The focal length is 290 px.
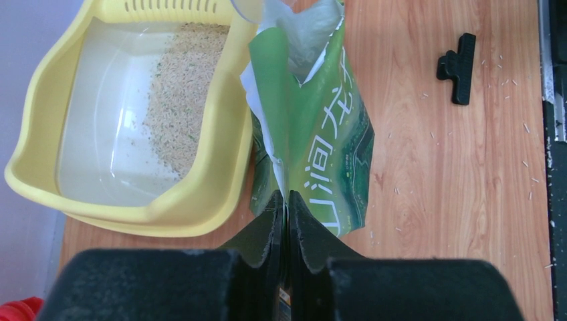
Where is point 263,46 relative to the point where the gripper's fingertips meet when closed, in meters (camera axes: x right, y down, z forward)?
(-0.011, -0.076, -0.005)

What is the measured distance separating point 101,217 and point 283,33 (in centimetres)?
27.4

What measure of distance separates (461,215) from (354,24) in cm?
31.2

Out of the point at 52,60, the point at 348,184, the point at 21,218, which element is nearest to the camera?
the point at 348,184

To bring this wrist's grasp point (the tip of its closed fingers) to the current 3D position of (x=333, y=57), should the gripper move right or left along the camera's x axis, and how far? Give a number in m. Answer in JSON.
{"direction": "right", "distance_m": 0.032}

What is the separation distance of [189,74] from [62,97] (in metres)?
0.174

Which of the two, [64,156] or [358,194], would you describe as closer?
[358,194]

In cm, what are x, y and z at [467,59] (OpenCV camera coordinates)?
(24.4, -14.2, 39.2)

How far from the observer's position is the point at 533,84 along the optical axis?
1.249 feet

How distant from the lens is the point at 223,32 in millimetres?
462

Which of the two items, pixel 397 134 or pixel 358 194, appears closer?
pixel 358 194

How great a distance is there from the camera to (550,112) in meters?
0.372

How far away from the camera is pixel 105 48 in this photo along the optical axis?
1.462 feet

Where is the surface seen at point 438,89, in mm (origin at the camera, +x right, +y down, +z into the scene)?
(210, -102, 401)

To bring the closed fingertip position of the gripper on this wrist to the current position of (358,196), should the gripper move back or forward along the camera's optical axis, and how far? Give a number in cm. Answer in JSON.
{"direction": "forward", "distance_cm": 13.5}

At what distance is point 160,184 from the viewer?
452 mm

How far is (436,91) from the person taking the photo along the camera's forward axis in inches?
15.82

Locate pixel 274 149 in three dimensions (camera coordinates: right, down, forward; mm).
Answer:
(-6, -6, 128)

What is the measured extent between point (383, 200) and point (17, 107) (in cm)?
56.0

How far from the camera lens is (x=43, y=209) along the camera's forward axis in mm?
480

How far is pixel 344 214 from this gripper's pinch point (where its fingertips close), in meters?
0.111

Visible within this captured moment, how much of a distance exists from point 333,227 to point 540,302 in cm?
31.7

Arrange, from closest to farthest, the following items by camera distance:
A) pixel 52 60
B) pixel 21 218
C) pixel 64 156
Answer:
pixel 52 60, pixel 64 156, pixel 21 218

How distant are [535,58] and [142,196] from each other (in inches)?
23.50

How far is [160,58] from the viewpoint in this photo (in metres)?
0.484

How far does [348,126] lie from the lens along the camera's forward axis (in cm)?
25.1

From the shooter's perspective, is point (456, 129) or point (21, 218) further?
point (21, 218)
